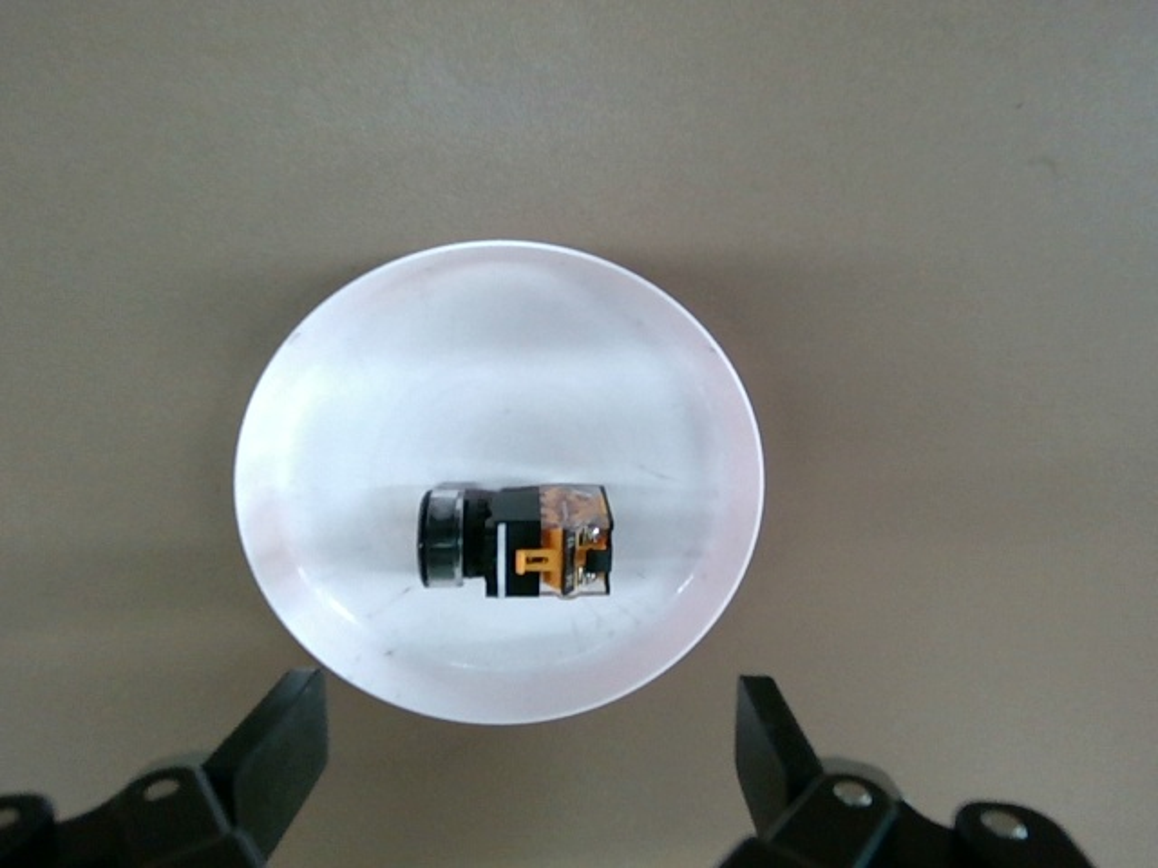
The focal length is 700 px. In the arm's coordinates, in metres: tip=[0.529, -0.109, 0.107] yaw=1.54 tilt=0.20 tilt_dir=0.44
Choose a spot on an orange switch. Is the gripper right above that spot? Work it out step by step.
Orange switch: pixel (520, 537)
Going straight down, the gripper lands at: (527, 549)
Error right in the image: about -0.002 m
Error up in the image: about 0.003 m
Image right, in the arm's axes = (cos(yaw), sin(yaw)) = (cos(1.54), sin(1.54)) = (0.031, 1.000)
Image up, in the arm's axes = (-sin(yaw), cos(yaw)) = (-1.000, 0.031)
Move = error right * image right + error up * image up = -0.002 * (0.031, 1.000) + 0.003 * (-1.000, 0.031) = (-0.003, -0.002) m
New position = tip + move = (0.529, -0.109) + (-0.003, -0.002) = (0.526, -0.111) m
Distance to move = sqrt((-0.003)^2 + (-0.002)^2) = 0.004 m
Lined up (within 0.02 m)? 0.004 < 0.02, so yes
